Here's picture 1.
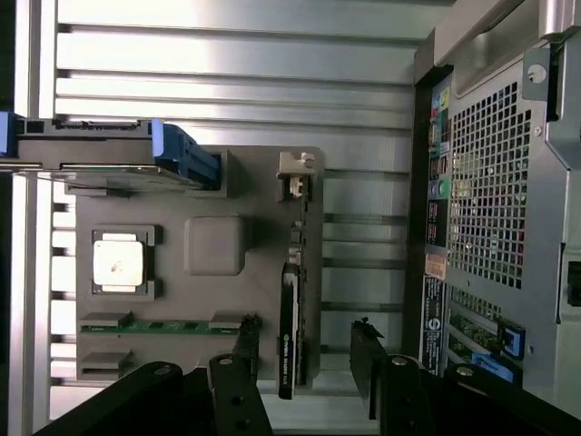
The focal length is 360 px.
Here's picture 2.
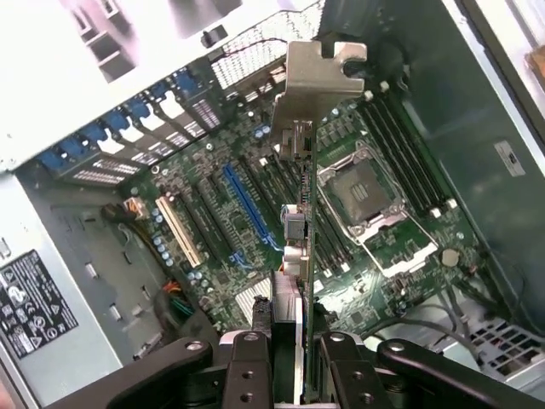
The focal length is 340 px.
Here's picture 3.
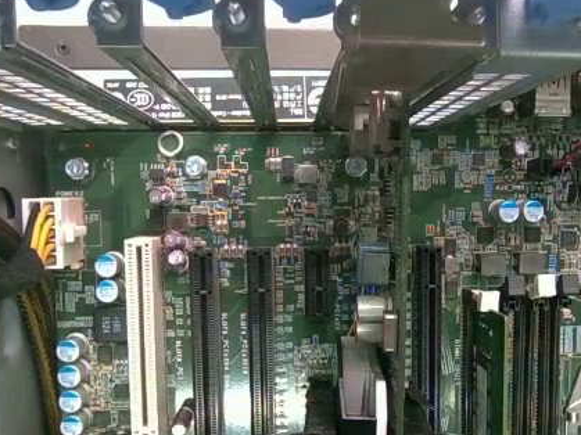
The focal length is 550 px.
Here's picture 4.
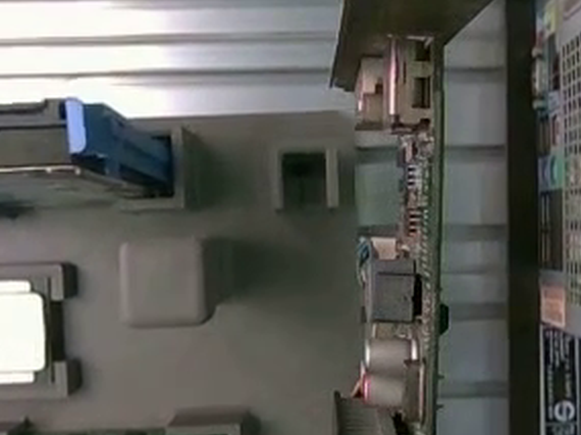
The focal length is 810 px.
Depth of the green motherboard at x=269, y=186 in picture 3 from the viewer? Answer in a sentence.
The depth of the green motherboard at x=269, y=186 in picture 3 is 0.203 m.

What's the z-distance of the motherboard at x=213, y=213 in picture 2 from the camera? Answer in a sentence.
Judging by eye, the motherboard at x=213, y=213 in picture 2 is 0.381 m from the camera.

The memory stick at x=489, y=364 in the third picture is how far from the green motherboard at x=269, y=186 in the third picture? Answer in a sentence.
The Euclidean distance from the green motherboard at x=269, y=186 in the third picture to the memory stick at x=489, y=364 in the third picture measures 0.101 m.

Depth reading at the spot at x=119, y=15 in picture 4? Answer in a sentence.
The range from the camera to the spot at x=119, y=15 in picture 4 is 0.417 m.

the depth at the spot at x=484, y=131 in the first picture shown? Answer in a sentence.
From the lens, the spot at x=484, y=131 in the first picture shown is about 0.224 m away.

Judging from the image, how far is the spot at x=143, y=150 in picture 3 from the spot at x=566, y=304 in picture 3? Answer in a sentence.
The 3D distance between the spot at x=143, y=150 in picture 3 and the spot at x=566, y=304 in picture 3 comes to 0.164 m.

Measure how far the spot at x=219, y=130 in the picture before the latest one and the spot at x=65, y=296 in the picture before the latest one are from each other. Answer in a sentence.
In the real scene, the spot at x=219, y=130 in the picture before the latest one and the spot at x=65, y=296 in the picture before the latest one are separated by 0.082 m, point to point.

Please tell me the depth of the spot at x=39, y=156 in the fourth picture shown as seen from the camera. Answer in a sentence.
The spot at x=39, y=156 in the fourth picture shown appears at a camera distance of 0.257 m.

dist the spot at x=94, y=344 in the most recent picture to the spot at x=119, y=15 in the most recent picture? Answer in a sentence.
Taking depth into account, the spot at x=94, y=344 in the most recent picture and the spot at x=119, y=15 in the most recent picture are 0.167 m apart.

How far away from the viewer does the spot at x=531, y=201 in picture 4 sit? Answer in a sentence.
Seen from the camera, the spot at x=531, y=201 in picture 4 lies at a depth of 0.383 m.

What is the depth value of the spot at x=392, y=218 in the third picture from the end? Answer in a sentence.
The camera depth at the spot at x=392, y=218 in the third picture from the end is 0.367 m.

